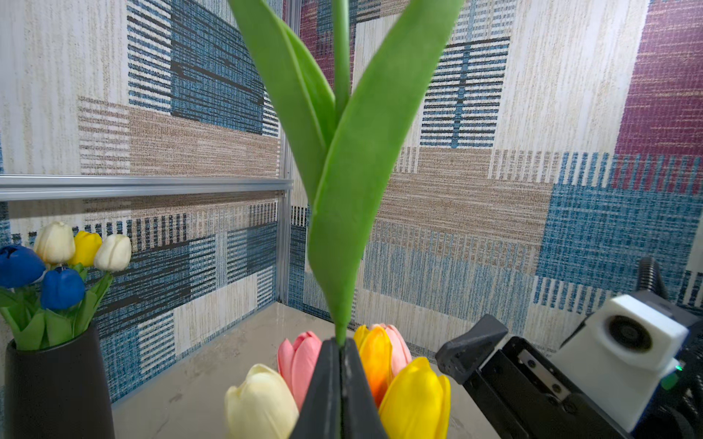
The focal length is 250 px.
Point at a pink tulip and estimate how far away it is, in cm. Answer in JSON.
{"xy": [298, 355], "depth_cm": 14.8}
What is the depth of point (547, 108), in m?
0.506
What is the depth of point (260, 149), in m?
0.728
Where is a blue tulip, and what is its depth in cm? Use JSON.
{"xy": [62, 284], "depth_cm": 26.6}
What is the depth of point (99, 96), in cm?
39.8
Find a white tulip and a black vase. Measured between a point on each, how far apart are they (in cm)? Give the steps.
White tulip: pixel (260, 404), depth ≈ 11.8 cm
Black vase: pixel (57, 395), depth ≈ 28.8 cm
Gap across the image ≈ 31.4 cm
Depth gap = 28.8 − 11.8 = 17.0 cm
Distance = √(gap across the image² + depth gap²) = √(31.4² + 17.0²) = 35.7 cm
